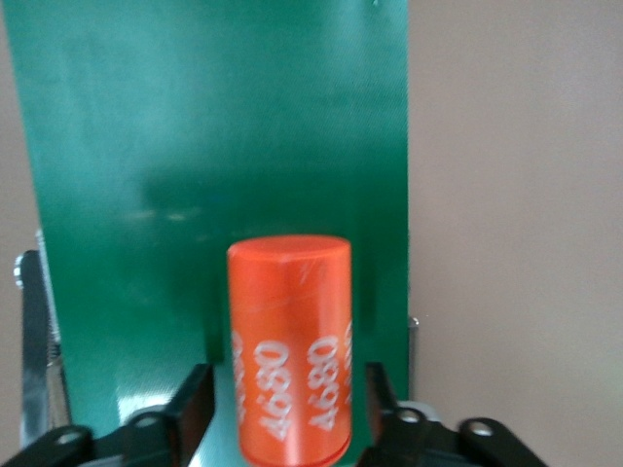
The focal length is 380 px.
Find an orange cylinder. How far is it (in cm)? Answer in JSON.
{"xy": [290, 345], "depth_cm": 12.1}
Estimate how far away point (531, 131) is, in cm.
25.3
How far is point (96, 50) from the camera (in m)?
0.138
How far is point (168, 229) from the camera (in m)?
0.152
